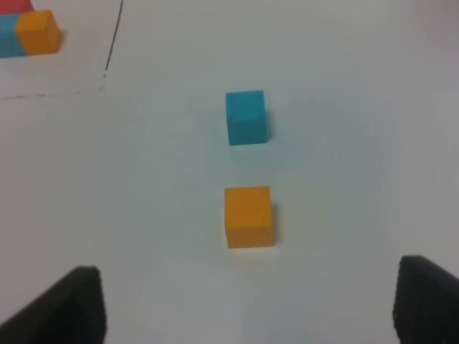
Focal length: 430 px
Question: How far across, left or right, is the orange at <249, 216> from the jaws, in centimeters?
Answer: 1.4 centimetres right.

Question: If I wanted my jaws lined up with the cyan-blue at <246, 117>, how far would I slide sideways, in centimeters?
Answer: 1.5 centimetres right.

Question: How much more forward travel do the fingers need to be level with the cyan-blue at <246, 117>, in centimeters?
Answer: Around 32.3 centimetres.

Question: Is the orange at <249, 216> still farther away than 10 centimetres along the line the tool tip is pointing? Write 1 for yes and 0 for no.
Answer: 1

